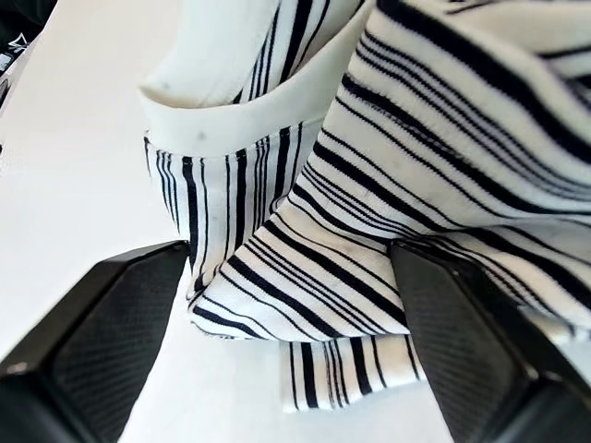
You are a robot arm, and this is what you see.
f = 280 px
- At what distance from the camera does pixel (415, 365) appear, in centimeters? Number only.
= 9.9
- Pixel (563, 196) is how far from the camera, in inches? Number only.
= 2.5
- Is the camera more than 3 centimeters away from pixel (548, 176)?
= Yes
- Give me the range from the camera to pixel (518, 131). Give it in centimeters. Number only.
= 6.1
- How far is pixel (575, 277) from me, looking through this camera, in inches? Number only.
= 2.7
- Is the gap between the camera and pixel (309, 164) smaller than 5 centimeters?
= No
